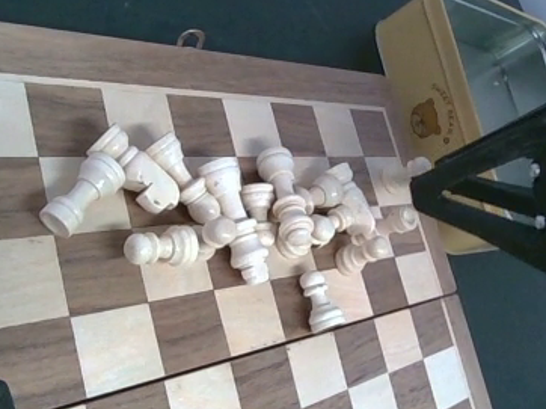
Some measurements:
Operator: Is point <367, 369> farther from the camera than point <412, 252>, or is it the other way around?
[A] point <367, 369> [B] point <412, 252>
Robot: B
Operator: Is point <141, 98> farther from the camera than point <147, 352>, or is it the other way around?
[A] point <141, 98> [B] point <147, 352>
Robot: A
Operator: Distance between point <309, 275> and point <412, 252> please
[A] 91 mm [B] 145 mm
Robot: A
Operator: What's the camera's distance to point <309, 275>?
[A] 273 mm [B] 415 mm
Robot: A
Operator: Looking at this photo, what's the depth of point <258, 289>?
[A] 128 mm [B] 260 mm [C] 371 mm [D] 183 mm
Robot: B
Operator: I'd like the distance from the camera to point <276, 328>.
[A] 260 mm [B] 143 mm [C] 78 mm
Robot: A
